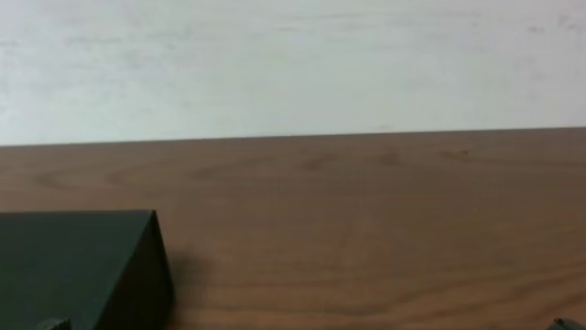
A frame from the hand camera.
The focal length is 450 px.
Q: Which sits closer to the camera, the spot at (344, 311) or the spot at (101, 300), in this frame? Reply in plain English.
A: The spot at (101, 300) sits closer.
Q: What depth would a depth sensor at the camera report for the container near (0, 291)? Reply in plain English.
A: Looks like 242 mm.
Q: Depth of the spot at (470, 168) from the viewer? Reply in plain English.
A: Looks like 522 mm.
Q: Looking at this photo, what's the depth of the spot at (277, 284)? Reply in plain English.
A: It's roughly 359 mm from the lens.
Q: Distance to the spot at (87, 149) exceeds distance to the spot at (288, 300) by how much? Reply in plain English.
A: It's 269 mm farther away.
